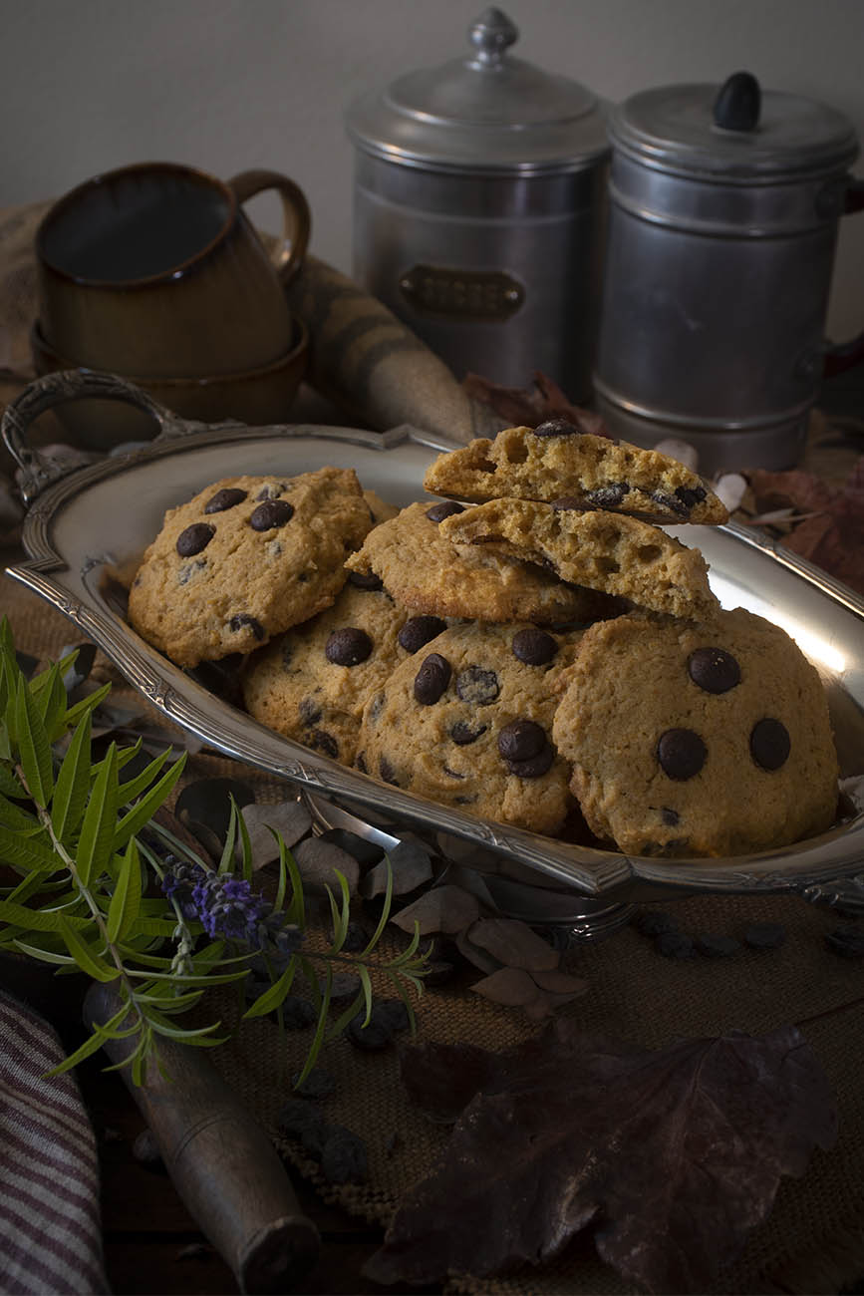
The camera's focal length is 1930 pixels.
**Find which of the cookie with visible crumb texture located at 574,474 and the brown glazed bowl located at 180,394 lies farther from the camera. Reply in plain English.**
Measured from the camera, the farther of the cookie with visible crumb texture located at 574,474 and the brown glazed bowl located at 180,394 is the brown glazed bowl.

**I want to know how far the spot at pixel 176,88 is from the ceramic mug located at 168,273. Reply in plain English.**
As the crow flies, the spot at pixel 176,88 to the ceramic mug located at 168,273 is 281 mm.

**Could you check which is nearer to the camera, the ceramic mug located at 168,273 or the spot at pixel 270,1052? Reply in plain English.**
Comparing the ceramic mug located at 168,273 with the spot at pixel 270,1052, the nearer to the camera is the spot at pixel 270,1052.

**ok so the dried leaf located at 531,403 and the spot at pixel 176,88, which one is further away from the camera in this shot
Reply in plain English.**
From the camera's viewpoint, the farther of the dried leaf located at 531,403 and the spot at pixel 176,88 is the spot at pixel 176,88.

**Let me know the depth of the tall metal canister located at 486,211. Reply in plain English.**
The tall metal canister located at 486,211 lies at roughly 809 mm from the camera.

